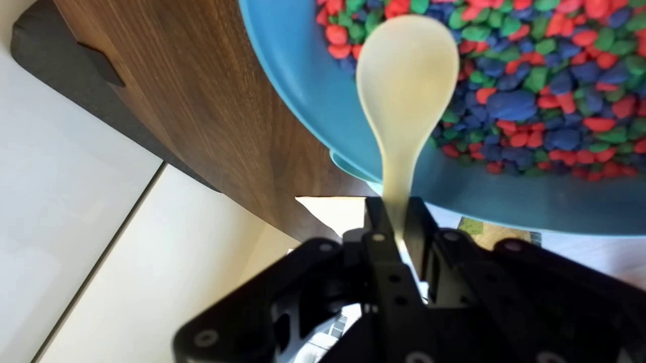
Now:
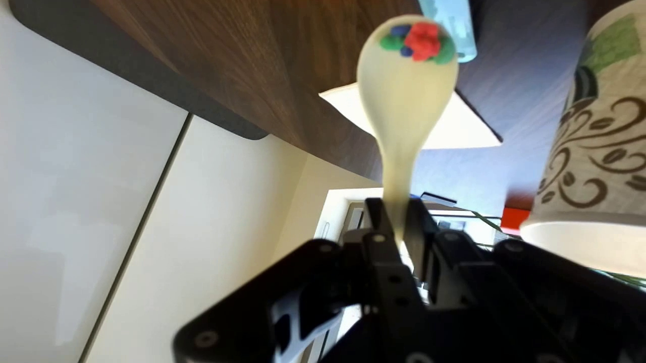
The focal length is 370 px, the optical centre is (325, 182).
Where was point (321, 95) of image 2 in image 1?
[296, 197]
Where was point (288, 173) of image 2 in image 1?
[250, 228]
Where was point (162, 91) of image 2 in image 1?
[142, 139]
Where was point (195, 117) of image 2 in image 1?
[168, 166]
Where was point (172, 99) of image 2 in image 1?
[150, 148]
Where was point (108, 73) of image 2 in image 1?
[92, 117]
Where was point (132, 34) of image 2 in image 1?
[155, 133]
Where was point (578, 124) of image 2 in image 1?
hidden
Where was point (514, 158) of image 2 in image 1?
hidden
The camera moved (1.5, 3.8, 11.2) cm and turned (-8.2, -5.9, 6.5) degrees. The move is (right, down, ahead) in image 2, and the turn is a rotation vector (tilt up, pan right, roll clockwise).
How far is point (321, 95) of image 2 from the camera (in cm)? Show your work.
In image 1: (296, 197)
Lens distortion: small
Without the rotation = (296, 197) rotated by (8.2, 5.9, -6.5) degrees = (333, 145)
Parallax in y = 145 - 95 = 50 px
Pixels from centre = 145 - 182 = -37 px
Depth = (focal length × move down - pixels from centre × move ahead) / parallax = (370 × 3.8 - (-37) × 11.2) / 50 = (1406 - (-414.4)) / 50 = 1820.4 / 50 = 36.4 cm
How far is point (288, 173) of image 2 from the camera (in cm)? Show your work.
In image 1: (250, 228)
Lens distortion: small
Without the rotation = (250, 228) rotated by (8.2, 5.9, -6.5) degrees = (292, 180)
Parallax in y = 180 - 173 = 7 px, too small to triangulate
Estimated depth ≈ 197.4 cm
